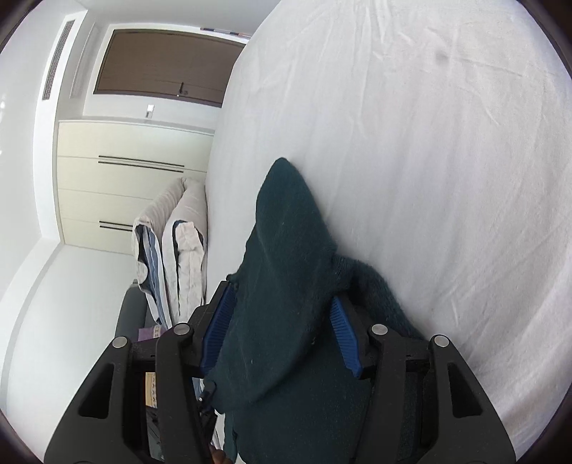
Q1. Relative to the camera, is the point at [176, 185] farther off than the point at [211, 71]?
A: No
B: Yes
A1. A: No

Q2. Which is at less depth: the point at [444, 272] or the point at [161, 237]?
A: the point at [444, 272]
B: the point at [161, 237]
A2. A: the point at [444, 272]

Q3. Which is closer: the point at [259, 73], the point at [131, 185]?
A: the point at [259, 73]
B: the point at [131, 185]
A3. A: the point at [259, 73]

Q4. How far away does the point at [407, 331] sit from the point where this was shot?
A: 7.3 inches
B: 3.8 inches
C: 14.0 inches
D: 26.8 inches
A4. B: 3.8 inches

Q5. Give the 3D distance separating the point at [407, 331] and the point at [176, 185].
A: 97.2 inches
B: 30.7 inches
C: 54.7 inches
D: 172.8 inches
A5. C: 54.7 inches

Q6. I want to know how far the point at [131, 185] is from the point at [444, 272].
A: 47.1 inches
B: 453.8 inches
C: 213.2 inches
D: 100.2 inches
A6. D: 100.2 inches

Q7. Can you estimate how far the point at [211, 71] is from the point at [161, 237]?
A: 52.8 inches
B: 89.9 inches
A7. B: 89.9 inches

